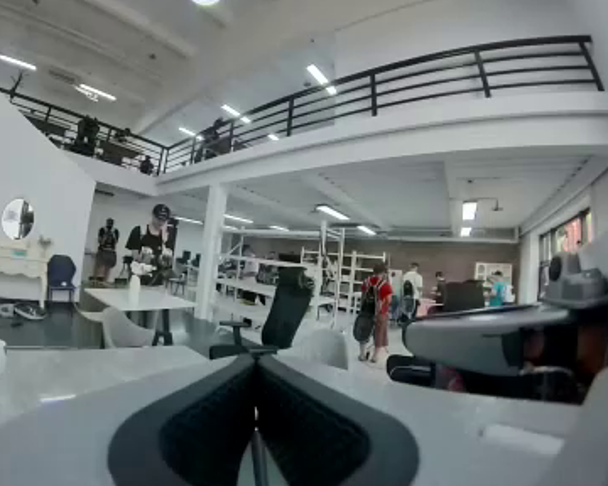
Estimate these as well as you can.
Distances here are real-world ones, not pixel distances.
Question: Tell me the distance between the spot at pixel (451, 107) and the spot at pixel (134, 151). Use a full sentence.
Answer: From the spot at pixel (451, 107) to the spot at pixel (134, 151) it is 6.23 meters.

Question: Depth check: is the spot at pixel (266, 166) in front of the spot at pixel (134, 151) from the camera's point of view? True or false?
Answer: True.

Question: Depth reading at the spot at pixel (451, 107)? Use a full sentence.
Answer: From the viewpoint of this photo, the spot at pixel (451, 107) is 2.29 meters away.

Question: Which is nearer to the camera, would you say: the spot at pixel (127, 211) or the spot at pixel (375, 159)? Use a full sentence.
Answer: Comparing how far the spot at pixel (127, 211) and the spot at pixel (375, 159) are from the camera, the nearer is the spot at pixel (375, 159).

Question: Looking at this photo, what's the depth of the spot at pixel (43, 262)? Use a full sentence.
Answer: The estimated depth of the spot at pixel (43, 262) from the camera is 2.29 meters.

